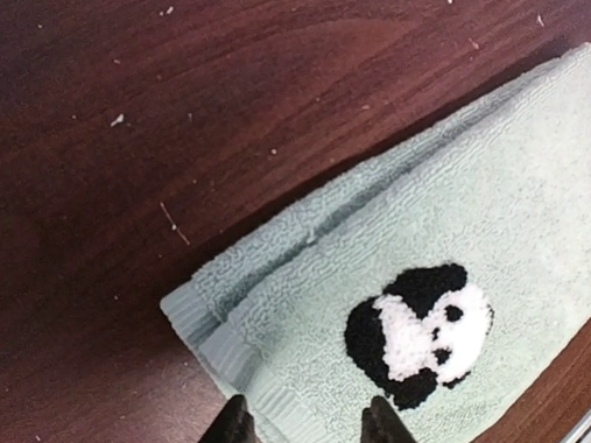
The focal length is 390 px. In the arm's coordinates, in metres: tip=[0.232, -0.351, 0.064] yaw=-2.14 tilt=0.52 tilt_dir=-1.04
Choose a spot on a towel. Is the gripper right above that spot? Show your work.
Towel: pixel (427, 281)
Spot straight below the gripper: (280, 365)
Gap right in the picture ≈ 0.058 m
Gap up in the picture ≈ 0.028 m
Picture right, in the arm's axes = (cos(yaw), sin(yaw)) = (cos(-2.14), sin(-2.14)) = (-0.539, -0.842)
Picture up, in the arm's axes = (-sin(yaw), cos(yaw)) = (0.842, -0.539)
Move = gap right * picture right + gap up * picture up = 0.058 * (-0.539, -0.842) + 0.028 * (0.842, -0.539) = (-0.008, -0.064) m
Target = tip + move = (0.232, -0.351) + (-0.008, -0.064) = (0.224, -0.415) m
Distance to move = sqrt((-0.008)^2 + (-0.064)^2) = 0.064 m
Lined up (within 0.02 m)? 0.064 >= 0.02, so no
